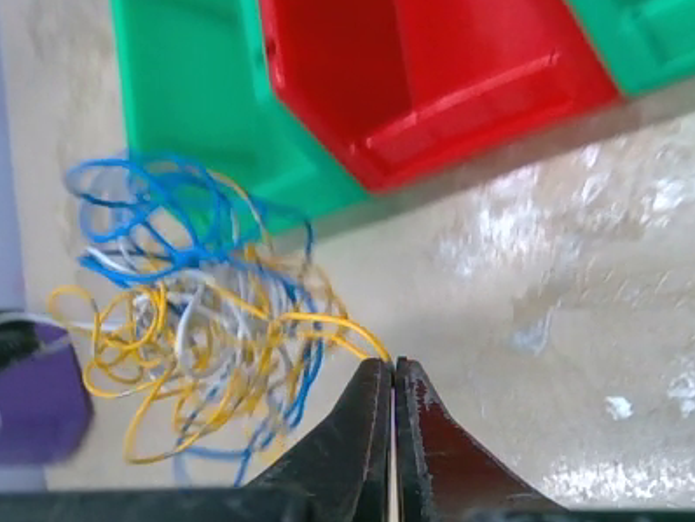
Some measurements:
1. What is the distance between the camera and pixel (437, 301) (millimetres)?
320 mm or so.
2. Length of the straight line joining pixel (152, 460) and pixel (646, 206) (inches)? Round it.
Around 15 in.
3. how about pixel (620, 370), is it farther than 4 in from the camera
Yes
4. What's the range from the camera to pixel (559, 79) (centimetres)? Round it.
23 cm from the camera.
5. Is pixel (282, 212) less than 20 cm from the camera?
No
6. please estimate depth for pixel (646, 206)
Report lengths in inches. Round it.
I'd say 10 in.
